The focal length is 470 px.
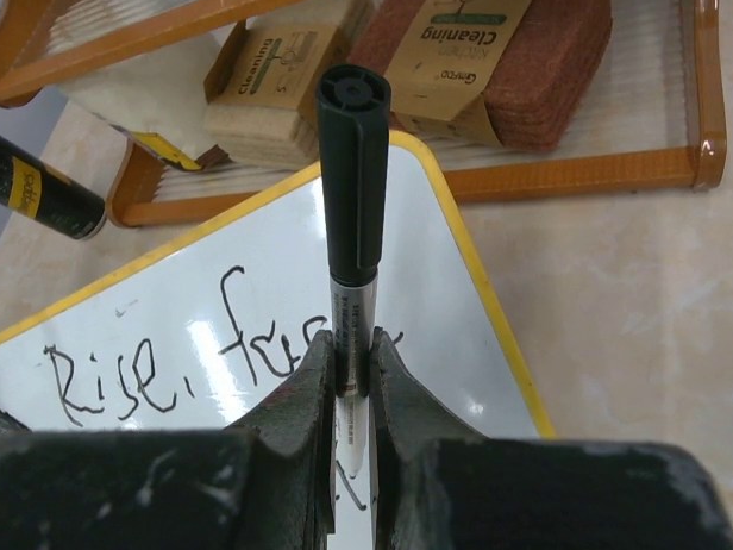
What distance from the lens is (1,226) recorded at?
634 mm

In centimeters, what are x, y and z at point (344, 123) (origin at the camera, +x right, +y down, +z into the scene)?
(-0.3, -2.3, 7.1)

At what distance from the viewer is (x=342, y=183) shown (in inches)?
3.17

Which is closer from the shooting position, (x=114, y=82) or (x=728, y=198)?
(x=728, y=198)

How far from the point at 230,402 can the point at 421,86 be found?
0.206 meters

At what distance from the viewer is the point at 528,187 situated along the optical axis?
27.7 cm

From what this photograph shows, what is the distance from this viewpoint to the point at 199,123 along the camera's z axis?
1.271 feet

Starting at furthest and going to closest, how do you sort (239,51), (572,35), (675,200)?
(239,51), (675,200), (572,35)

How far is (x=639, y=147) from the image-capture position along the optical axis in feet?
0.910

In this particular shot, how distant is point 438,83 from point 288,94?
119 mm

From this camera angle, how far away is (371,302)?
0.111 metres

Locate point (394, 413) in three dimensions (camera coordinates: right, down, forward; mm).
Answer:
(5, 26, 89)

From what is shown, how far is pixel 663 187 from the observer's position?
253 millimetres

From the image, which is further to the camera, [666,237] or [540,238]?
[540,238]

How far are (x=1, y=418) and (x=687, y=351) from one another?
366 mm

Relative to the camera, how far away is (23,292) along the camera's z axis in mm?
535

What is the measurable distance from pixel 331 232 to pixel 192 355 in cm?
15.6

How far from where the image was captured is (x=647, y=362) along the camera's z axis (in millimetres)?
236

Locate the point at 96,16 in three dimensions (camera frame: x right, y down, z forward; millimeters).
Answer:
(-209, -200, 359)

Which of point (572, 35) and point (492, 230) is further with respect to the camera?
point (492, 230)

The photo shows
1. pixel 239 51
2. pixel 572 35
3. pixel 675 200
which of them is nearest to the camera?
pixel 572 35

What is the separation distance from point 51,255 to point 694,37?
0.625 m

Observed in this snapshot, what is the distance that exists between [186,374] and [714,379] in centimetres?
25.5
